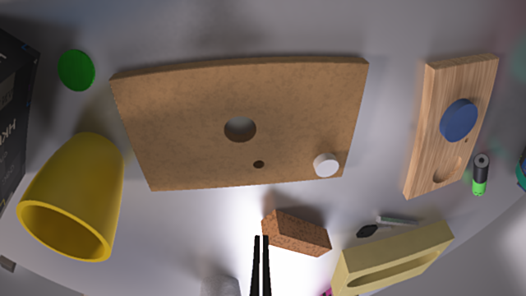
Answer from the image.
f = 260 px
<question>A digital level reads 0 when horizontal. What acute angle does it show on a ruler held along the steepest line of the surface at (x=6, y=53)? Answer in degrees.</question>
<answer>90</answer>
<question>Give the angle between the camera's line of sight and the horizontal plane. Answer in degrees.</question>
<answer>49</answer>
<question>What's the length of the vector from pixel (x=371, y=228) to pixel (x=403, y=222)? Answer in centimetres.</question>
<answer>3.9</answer>
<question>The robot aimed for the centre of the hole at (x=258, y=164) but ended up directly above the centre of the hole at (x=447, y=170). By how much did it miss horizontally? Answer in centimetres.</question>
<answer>17.3</answer>
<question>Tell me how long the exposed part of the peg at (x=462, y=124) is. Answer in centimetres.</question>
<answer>0.8</answer>
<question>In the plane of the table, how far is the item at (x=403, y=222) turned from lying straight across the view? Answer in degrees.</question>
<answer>25</answer>
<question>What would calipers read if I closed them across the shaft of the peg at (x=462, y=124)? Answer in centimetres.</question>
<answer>3.4</answer>
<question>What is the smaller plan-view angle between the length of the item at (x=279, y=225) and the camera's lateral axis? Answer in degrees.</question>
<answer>39</answer>
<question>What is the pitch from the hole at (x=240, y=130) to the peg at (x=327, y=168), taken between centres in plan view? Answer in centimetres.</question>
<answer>6.1</answer>
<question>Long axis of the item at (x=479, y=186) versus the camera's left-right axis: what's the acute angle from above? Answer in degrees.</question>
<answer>53</answer>
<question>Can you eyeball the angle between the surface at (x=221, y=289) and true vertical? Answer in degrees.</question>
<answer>5</answer>
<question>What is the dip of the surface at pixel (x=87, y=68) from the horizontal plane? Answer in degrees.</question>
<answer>1</answer>
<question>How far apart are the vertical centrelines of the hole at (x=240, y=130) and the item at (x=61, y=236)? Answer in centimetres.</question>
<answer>10.5</answer>
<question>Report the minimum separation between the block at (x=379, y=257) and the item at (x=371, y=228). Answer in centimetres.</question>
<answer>2.4</answer>
